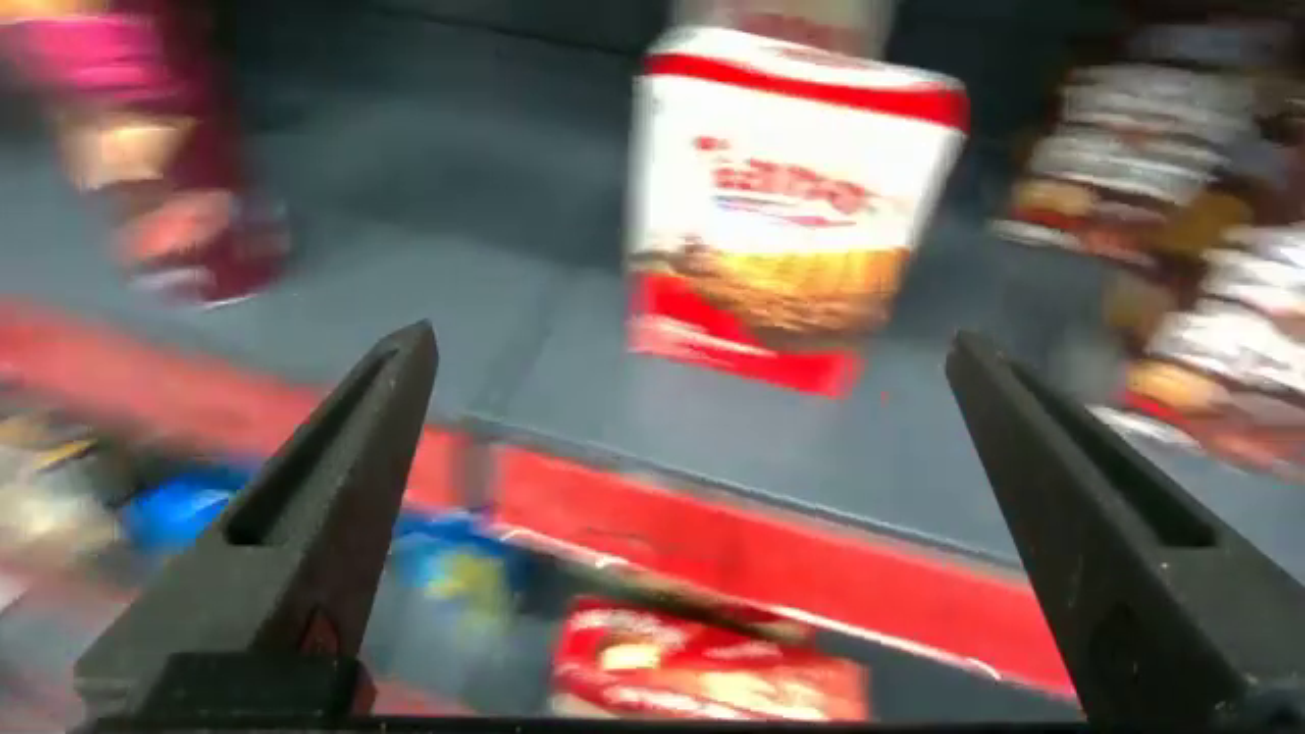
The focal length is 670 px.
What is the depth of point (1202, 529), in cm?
7.7
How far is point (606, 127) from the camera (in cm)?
47.7
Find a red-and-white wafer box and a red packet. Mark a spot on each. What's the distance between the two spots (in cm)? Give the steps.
Red-and-white wafer box: pixel (786, 194), depth ≈ 24.7 cm
Red packet: pixel (694, 663), depth ≈ 52.3 cm
Offset across the image ≈ 29.9 cm
Depth offset = 52.3 − 24.7 = 27.6 cm
Distance = √(offset across the image² + depth offset²) = √(29.9² + 27.6²) = 40.7 cm
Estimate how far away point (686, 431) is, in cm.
29.2
